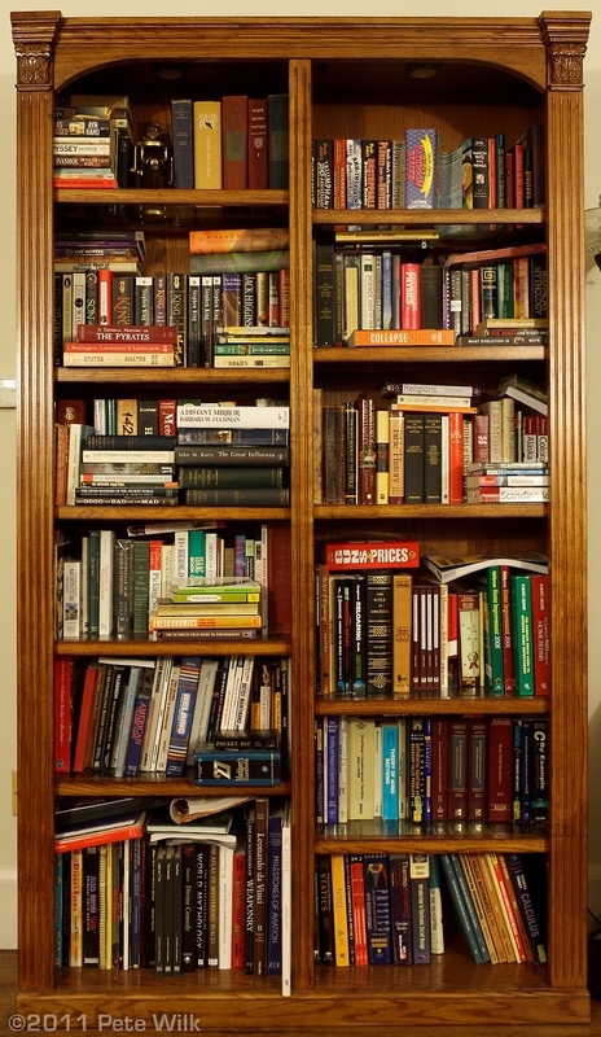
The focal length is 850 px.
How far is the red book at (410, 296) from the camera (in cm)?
197.3
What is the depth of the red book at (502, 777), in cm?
193.4
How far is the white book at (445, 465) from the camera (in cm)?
195.8
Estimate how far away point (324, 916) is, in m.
1.928
